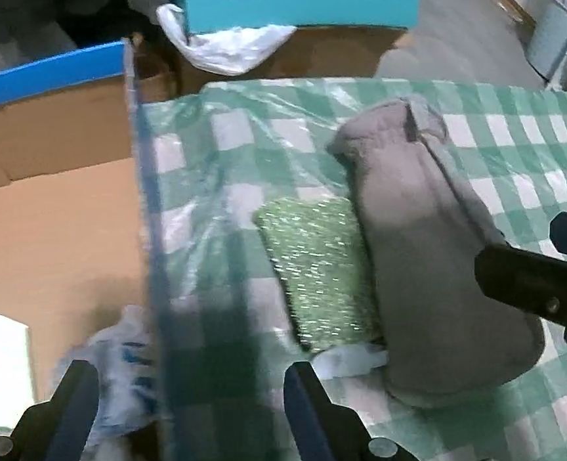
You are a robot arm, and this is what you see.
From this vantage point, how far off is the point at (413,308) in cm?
23.7
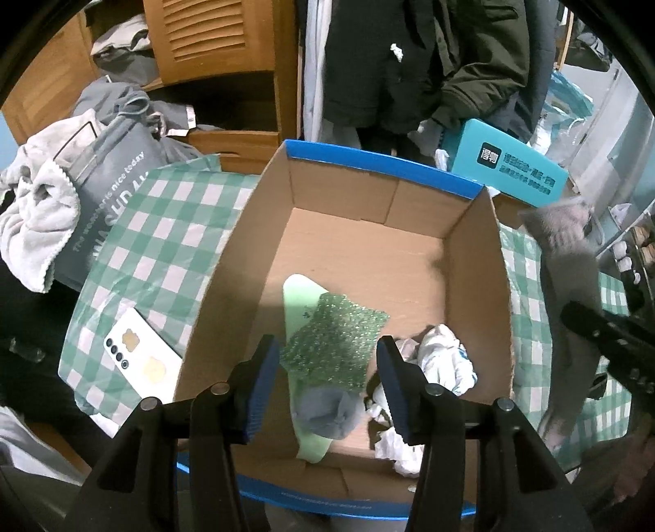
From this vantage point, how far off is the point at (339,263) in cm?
30.0
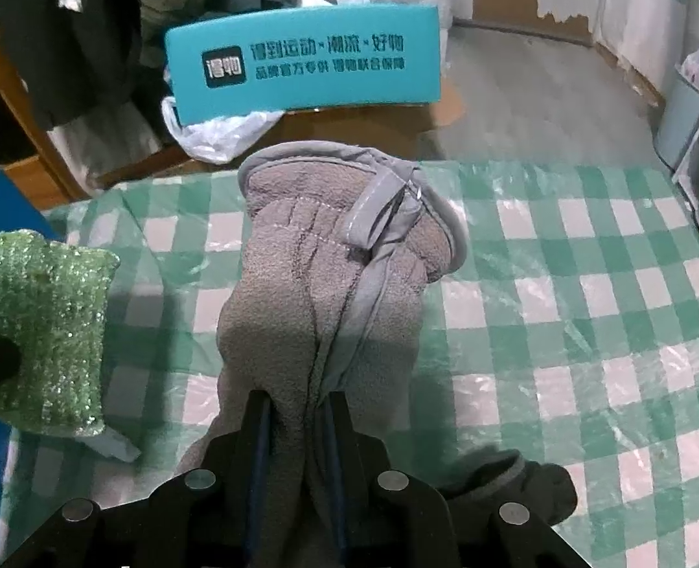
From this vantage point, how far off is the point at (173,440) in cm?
22.9
